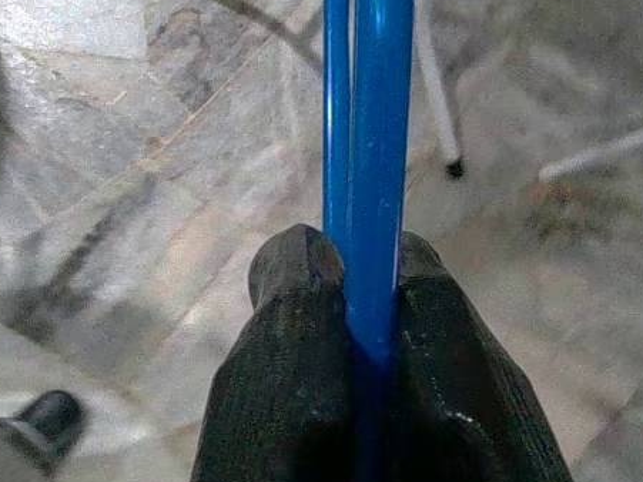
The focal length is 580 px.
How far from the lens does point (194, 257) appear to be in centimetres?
74.2

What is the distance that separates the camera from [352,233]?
0.230 ft

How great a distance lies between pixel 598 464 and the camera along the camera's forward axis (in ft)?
2.937

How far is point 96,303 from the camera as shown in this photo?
690mm

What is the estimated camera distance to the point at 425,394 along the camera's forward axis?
6.1 centimetres

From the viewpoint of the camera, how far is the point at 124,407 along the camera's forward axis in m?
0.677

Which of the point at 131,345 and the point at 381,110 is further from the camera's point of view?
the point at 131,345

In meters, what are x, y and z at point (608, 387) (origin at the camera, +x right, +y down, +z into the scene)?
(0.448, 0.230, 0.927)

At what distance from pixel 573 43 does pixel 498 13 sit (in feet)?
0.521

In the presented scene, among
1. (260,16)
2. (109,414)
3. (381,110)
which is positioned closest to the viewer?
(381,110)

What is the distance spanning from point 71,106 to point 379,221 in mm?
759

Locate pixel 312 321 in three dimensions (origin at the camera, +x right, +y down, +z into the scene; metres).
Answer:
(-0.001, 0.009, 0.067)

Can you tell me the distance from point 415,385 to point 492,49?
1032 millimetres

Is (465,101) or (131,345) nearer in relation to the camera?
(131,345)

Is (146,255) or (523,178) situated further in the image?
(523,178)

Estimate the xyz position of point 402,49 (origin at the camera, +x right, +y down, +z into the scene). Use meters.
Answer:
(0.009, -0.022, 0.068)

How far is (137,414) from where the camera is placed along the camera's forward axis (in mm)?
680

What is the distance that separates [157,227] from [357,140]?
0.699 m

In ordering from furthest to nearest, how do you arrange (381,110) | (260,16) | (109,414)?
(260,16) → (109,414) → (381,110)

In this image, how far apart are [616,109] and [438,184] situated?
0.416 m

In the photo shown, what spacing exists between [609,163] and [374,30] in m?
1.086

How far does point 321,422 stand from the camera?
0.057 m

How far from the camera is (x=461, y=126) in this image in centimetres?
93.8
